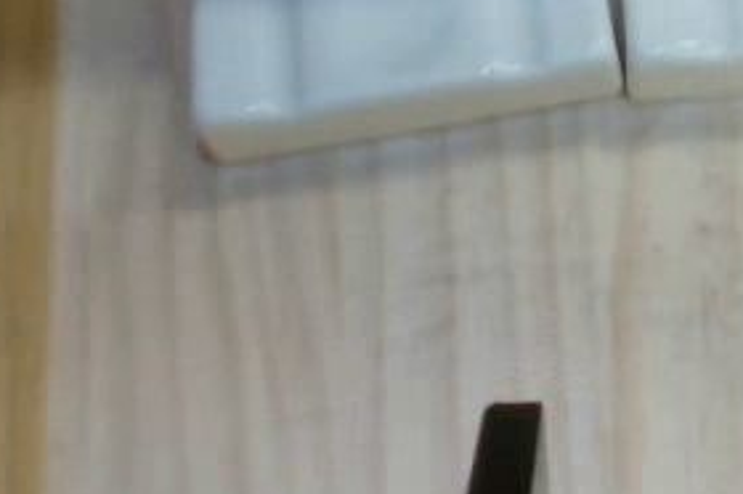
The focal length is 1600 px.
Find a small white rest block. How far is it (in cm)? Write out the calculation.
Location: (367, 49)
Endpoints: (195, 78), (609, 8)
Apparent span = √((609 - 195)² + (78 - 8)²) = 420 px
Physical span ≈ 10.3 cm
Distance from the camera = focal length · physical span / apparent span = 1600 · 10.3 / 420 = 39.2 cm
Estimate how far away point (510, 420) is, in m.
0.170
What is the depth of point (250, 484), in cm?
38.5
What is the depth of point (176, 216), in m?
0.405
